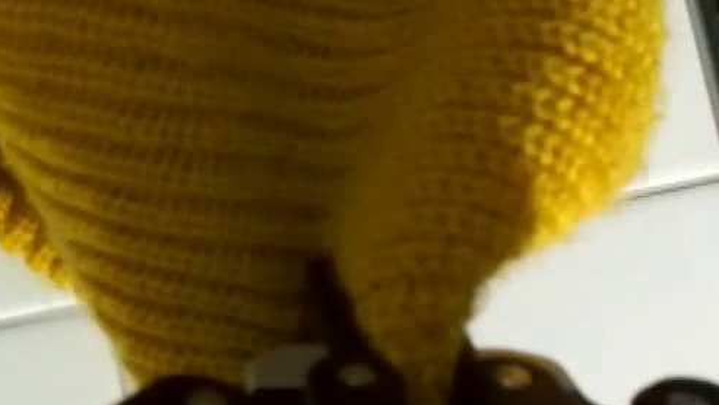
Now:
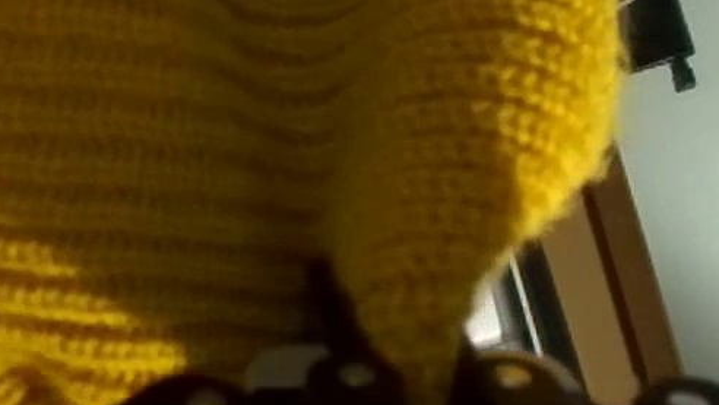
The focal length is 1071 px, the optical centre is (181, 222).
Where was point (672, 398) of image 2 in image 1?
on the gripper
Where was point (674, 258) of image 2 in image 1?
out of view
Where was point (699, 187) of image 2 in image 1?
out of view
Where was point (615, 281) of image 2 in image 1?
out of view
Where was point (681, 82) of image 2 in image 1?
out of view
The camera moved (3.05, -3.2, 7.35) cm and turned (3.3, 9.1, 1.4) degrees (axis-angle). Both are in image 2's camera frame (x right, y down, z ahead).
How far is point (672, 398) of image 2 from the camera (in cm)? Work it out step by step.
Match in image 1: it moves with the camera, so can't triangulate
Depth by eye: about 12.2 cm
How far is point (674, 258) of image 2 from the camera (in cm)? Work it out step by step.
Match in image 1: out of view, so can't triangulate
Depth by eye: about 210.2 cm
